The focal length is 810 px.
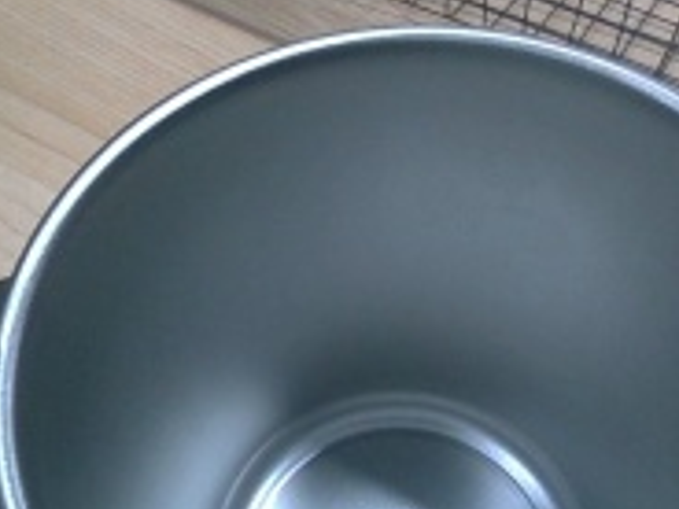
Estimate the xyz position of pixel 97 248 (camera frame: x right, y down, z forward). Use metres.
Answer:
(-0.025, -0.001, 0.083)

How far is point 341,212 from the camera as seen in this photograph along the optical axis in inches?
3.88

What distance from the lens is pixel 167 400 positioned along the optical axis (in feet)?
0.312

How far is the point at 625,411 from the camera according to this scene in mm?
97

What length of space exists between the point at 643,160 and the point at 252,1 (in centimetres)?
20.5

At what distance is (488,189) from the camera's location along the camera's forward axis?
3.82 inches

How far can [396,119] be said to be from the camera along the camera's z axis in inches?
3.69

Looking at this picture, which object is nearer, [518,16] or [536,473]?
[536,473]

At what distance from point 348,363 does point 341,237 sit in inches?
0.94

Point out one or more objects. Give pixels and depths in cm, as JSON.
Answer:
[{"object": "bare steel cup", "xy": [452, 378], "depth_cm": 11.8}]

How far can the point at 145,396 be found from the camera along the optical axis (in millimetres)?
92

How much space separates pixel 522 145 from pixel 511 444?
4.7 centimetres

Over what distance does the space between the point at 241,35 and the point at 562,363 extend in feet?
0.611

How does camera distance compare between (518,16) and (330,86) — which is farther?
(518,16)

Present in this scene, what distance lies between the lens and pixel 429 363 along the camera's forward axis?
11.7 cm

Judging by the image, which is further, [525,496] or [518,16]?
[518,16]

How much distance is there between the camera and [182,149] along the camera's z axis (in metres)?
0.087

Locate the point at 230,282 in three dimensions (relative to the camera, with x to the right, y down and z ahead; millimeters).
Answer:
(-13, 3, 97)
